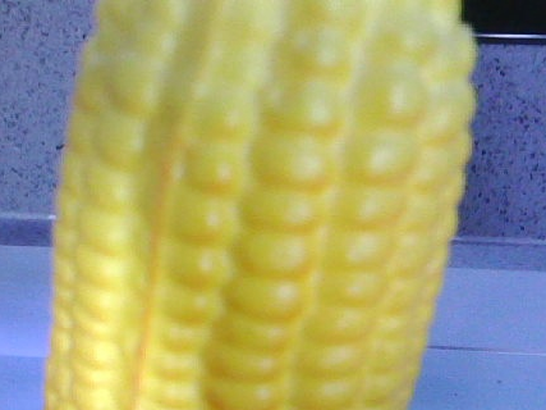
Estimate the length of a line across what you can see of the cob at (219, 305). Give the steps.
Actual span ≈ 4.6 cm
Opposite edges: (55, 295), (431, 318)
Span in the image = √((431 - 55)² + (318 - 295)²) = 377 px
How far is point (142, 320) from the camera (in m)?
0.069
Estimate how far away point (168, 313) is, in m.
0.068
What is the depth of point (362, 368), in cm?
7.2
